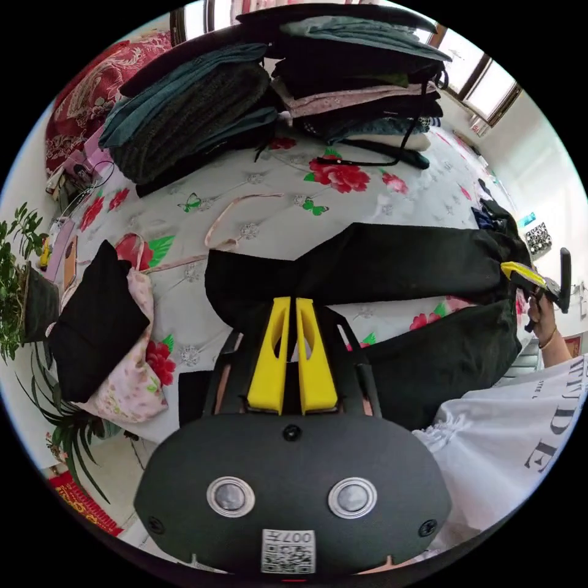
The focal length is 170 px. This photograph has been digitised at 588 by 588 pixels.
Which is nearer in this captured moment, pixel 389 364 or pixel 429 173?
pixel 389 364

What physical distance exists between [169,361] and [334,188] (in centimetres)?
57.2

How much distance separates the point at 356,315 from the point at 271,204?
0.317 m

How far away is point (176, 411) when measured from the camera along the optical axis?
10.23 inches

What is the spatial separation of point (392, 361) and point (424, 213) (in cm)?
47.4

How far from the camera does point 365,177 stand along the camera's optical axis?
42.8 cm

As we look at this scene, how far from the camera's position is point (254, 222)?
36.1 centimetres

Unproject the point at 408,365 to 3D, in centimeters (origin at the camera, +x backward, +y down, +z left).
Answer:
(-32.4, 15.1, -25.3)

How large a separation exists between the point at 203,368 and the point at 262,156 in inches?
22.76

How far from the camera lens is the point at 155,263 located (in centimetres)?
31.8

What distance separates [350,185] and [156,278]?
54.8 cm

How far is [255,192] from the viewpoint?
1.241 ft

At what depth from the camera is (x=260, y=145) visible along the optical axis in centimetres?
41.7

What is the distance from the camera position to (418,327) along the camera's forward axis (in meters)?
0.352

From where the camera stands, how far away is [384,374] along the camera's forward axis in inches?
12.55

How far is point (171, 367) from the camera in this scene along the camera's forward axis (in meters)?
0.283

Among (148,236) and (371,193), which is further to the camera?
(371,193)

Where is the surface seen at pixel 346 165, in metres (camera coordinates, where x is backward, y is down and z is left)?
(-0.431, -0.412, -0.156)

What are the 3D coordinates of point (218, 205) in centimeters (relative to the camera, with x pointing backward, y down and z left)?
(-36.2, -22.6, 18.8)

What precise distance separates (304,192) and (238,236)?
204 mm

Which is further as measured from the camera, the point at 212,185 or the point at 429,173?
the point at 429,173
